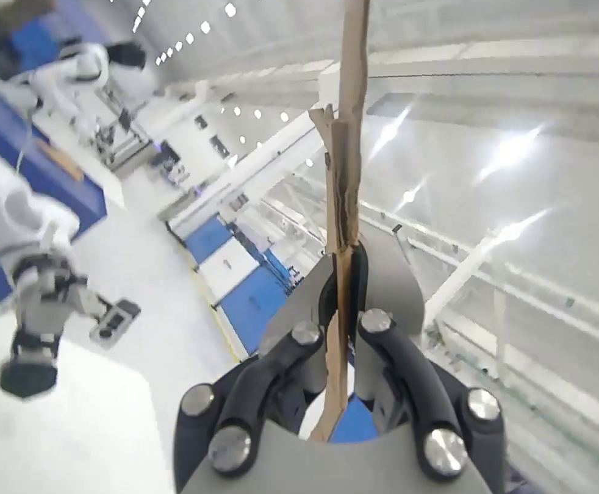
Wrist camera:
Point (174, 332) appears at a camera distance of 3.37 m.
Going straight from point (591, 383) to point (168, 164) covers 8.68 m.
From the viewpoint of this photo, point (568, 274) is 3.68 m away.
